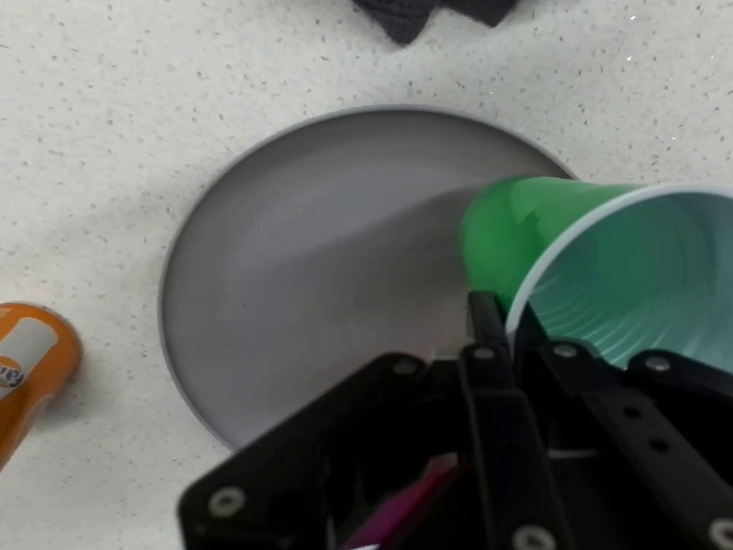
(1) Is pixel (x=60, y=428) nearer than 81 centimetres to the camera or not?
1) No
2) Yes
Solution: 2)
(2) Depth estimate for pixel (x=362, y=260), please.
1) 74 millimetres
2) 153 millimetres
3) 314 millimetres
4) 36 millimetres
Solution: 3)
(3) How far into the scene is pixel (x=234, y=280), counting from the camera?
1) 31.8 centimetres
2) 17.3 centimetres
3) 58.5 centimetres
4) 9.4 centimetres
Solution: 1)
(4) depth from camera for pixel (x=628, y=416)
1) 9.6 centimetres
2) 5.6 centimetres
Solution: 1)
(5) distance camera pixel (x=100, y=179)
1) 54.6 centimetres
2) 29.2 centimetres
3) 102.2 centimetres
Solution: 2)
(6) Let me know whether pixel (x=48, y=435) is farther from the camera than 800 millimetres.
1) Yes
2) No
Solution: 2)
